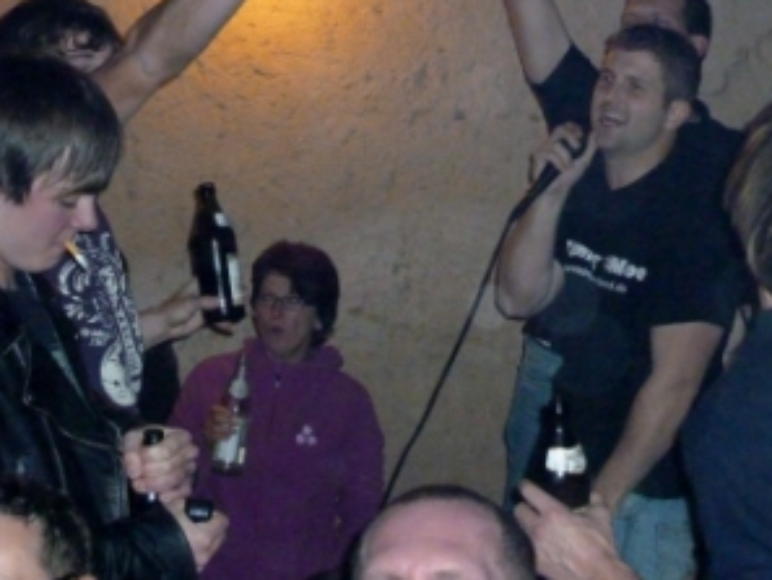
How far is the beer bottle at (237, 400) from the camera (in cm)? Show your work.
Edges: (243, 349), (235, 473)
Actual span ≈ 24.9 cm
Span in pixels = √((243 - 235)² + (473 - 349)²) = 124 px
Focal length ≈ 2050 px
Distance = focal length · actual span / span in pixels = 2050 · 24.9 / 124 = 411.7 cm
